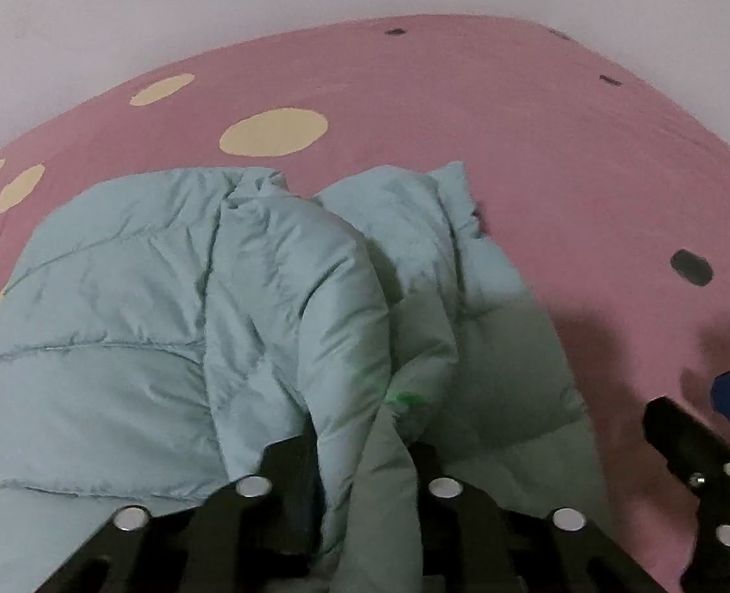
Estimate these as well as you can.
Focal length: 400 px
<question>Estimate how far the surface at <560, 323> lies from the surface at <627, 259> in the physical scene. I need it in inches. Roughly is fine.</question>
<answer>~3 inches</answer>
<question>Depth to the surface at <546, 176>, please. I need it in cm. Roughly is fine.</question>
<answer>~29 centimeters</answer>
